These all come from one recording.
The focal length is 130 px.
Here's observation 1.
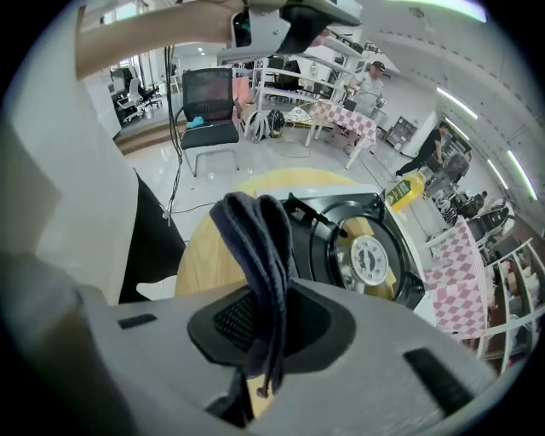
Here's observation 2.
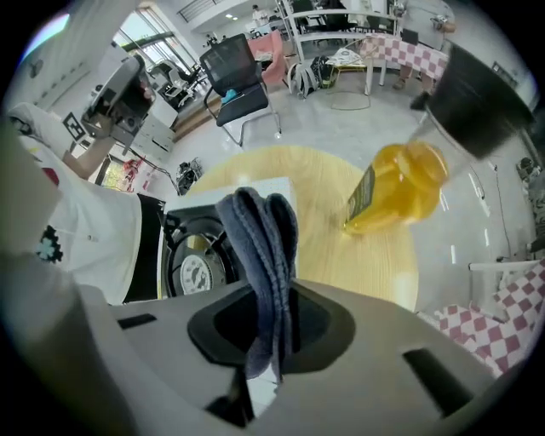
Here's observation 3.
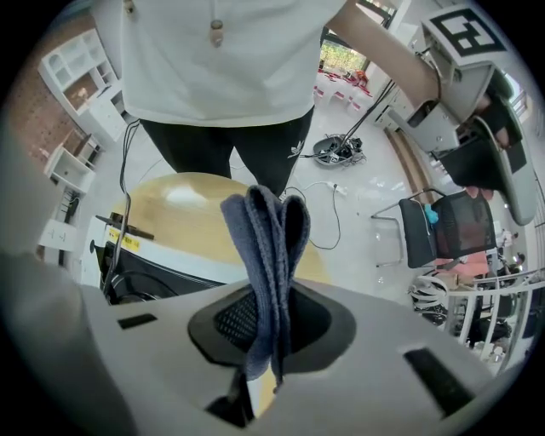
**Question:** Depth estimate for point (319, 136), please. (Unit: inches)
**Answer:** 51.1 inches.

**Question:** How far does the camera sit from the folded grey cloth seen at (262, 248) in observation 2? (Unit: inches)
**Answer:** 2.8 inches.

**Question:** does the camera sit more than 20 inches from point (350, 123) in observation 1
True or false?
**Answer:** True.

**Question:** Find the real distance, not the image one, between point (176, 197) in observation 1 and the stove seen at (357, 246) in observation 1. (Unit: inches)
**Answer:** 54.5 inches.

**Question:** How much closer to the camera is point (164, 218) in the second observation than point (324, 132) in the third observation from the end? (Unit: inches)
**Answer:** 90.0 inches.

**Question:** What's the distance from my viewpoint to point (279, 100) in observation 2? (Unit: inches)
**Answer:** 54.2 inches.

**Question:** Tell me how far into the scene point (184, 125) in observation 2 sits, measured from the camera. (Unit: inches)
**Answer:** 80.6 inches.

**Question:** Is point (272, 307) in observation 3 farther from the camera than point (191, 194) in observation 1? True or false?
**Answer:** False.

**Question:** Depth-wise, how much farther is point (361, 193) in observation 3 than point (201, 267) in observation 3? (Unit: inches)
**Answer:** 41.1 inches.

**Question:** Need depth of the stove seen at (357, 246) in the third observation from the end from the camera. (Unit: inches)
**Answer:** 5.9 inches.

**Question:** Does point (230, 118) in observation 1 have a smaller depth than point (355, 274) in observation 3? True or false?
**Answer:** False.

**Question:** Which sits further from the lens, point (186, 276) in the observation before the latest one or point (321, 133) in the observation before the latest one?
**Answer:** Point (321, 133) in the observation before the latest one.

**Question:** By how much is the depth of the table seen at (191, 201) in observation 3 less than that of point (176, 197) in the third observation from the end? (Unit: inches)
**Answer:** 32.7 inches.

